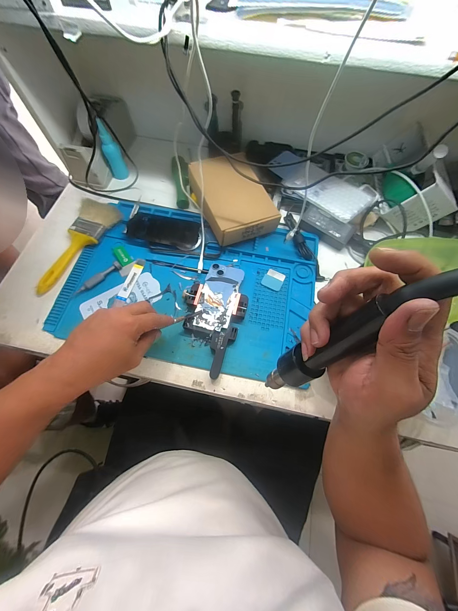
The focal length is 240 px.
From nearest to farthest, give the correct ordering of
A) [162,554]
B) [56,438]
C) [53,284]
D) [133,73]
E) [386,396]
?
[386,396] < [162,554] < [53,284] < [133,73] < [56,438]

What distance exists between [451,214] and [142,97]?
0.761m

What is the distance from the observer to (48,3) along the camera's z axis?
0.314 m

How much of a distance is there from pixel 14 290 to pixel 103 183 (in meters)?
0.301

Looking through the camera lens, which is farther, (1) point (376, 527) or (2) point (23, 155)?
(2) point (23, 155)

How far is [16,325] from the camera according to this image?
42.9cm

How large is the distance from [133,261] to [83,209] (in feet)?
0.544

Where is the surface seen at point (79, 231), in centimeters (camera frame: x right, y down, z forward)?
(-30.9, -15.3, 48.8)

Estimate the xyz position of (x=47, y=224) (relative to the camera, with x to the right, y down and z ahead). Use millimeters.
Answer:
(-396, -177, 516)

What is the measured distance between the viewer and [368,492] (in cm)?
25.0

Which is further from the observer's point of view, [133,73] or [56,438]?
[56,438]

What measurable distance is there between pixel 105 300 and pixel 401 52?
569mm

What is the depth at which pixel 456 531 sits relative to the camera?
0.885m

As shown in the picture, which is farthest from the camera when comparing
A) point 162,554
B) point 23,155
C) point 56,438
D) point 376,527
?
point 56,438

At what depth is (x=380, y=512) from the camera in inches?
9.78

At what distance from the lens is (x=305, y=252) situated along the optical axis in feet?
1.624

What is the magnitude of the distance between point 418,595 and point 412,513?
0.201 ft

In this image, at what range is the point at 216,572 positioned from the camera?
0.207m

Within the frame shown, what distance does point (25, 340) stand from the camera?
0.424 m

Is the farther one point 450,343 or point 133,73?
point 133,73

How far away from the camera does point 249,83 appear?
49.4 centimetres

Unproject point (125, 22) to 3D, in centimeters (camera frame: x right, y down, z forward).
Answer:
(-14.8, -40.1, 33.6)

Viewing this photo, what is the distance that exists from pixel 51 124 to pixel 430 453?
66.42 inches
